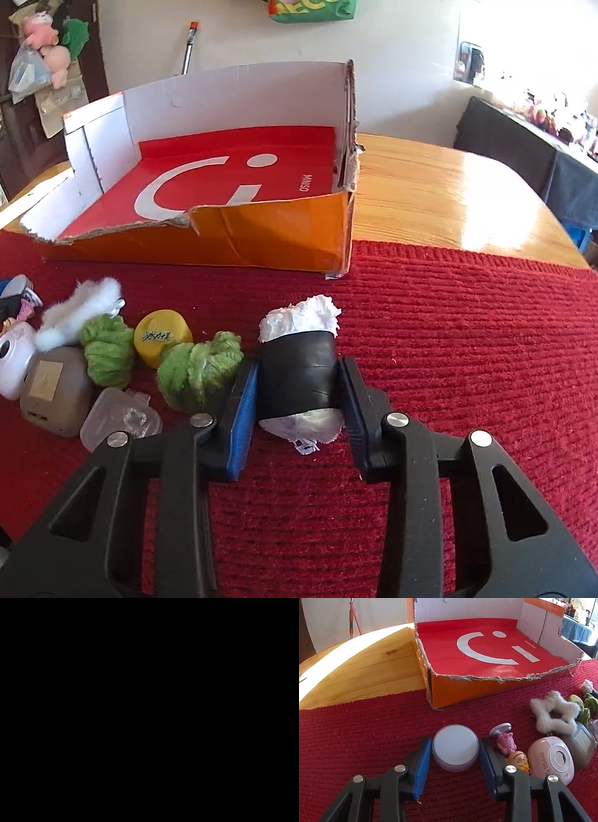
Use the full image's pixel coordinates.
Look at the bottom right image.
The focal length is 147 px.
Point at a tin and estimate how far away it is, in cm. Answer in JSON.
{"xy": [455, 746], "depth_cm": 11.4}
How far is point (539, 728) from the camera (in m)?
0.129
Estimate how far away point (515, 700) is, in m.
0.166
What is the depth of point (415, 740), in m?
0.129
